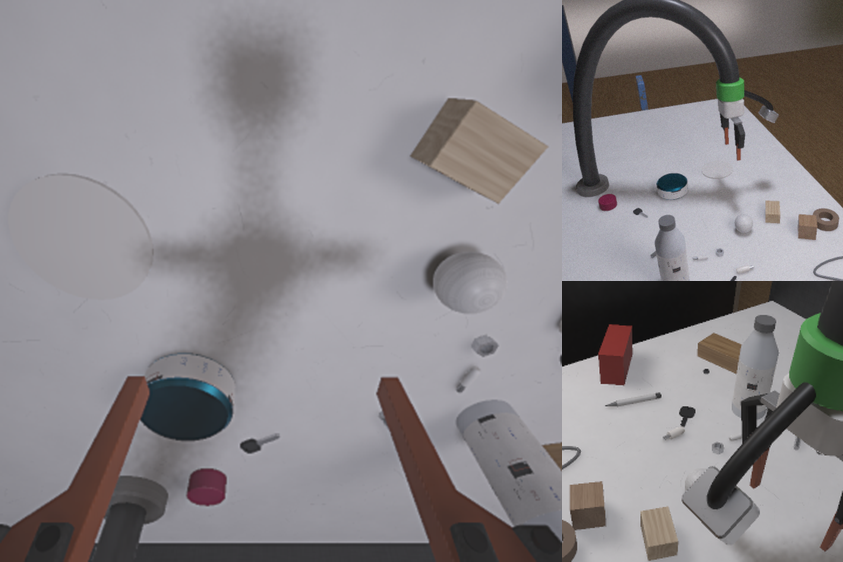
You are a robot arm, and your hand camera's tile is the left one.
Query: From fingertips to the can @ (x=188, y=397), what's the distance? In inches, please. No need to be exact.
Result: 7 in
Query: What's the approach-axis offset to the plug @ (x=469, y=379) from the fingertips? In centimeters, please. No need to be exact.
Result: 12 cm
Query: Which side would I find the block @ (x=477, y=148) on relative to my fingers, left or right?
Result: right
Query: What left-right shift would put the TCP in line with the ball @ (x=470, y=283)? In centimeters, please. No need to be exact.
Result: right: 13 cm
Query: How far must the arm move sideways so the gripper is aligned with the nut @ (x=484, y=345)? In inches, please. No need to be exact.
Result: right: 8 in
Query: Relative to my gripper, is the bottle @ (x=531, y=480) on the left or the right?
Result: right
